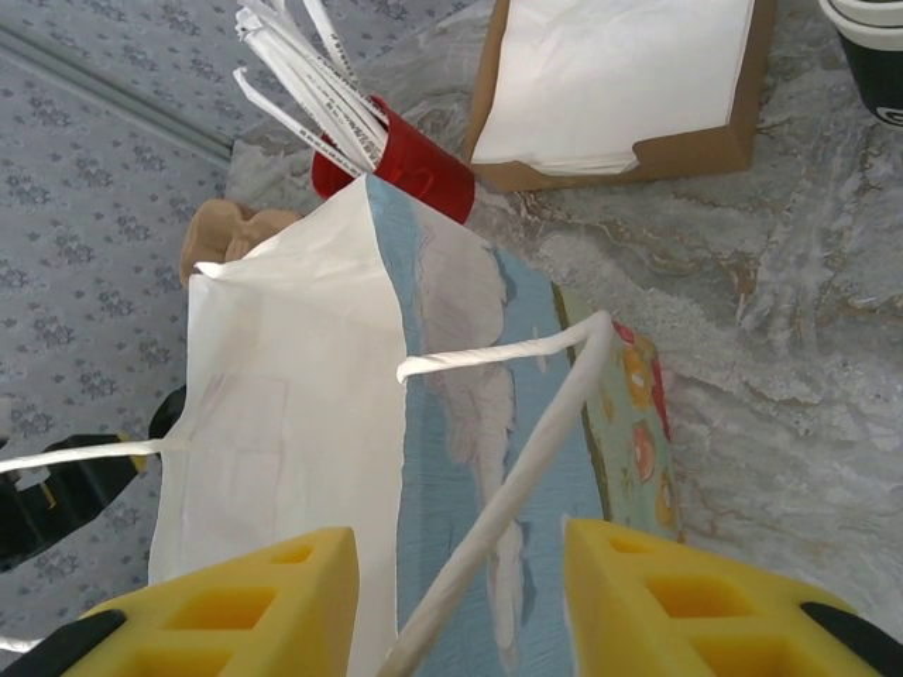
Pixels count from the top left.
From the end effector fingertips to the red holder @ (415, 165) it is 40.0 cm.
